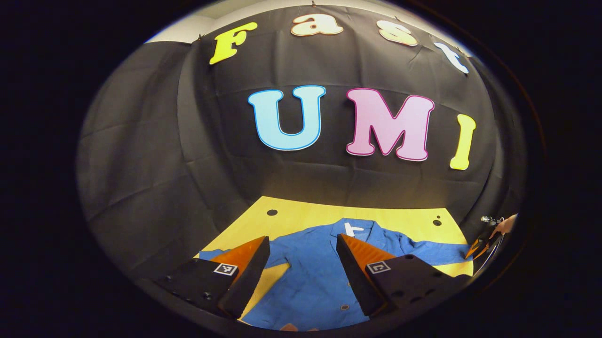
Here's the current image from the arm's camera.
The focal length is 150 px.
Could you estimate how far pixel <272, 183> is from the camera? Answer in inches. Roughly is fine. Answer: 31 in
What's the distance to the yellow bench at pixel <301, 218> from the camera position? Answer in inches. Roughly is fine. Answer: 27 in
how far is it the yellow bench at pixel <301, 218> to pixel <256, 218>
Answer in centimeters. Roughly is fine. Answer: 22 cm
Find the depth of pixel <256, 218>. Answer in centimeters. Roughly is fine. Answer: 69 cm
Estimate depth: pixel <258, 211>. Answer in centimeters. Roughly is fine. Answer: 75 cm
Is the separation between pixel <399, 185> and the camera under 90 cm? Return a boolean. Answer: True
